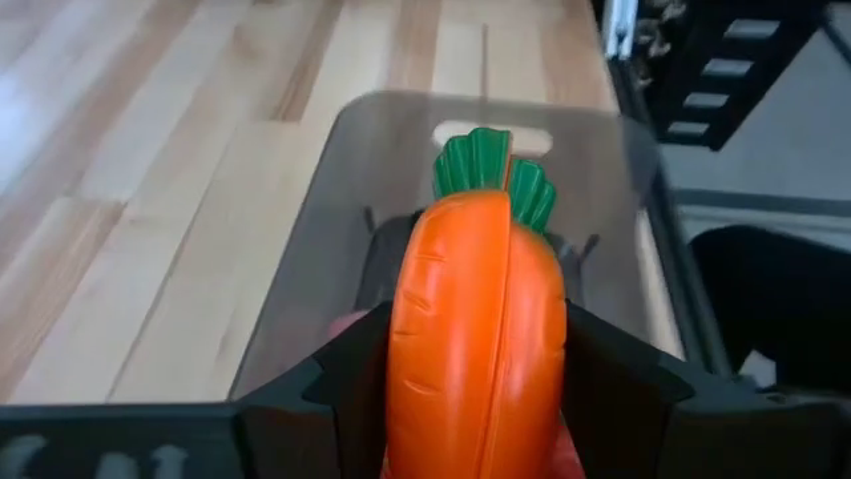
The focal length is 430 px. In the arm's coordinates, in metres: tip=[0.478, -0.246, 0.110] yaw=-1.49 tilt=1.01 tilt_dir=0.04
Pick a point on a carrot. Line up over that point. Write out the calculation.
Carrot: pixel (476, 325)
Spot straight below the gripper: (469, 318)
Error right in the picture ≈ -0.003 m
Error up in the picture ≈ -0.016 m
Picture right, in the arm's axes = (cos(yaw), sin(yaw)) = (cos(-1.49), sin(-1.49)) = (0.081, -0.997)
Picture up, in the arm's axes = (-sin(yaw), cos(yaw)) = (0.997, 0.081)
Move = error right × picture right + error up × picture up = -0.003 × (0.081, -0.997) + (-0.016) × (0.997, 0.081) = (-0.016, 0.002) m
Goal = tip + move = (0.478, -0.246) + (-0.016, 0.002) = (0.462, -0.244) m
Length of the move = √((-0.016)² + 0.002²) = 0.016 m
Lined up to begin with (within 0.02 m)? 0.016 < 0.02, so yes
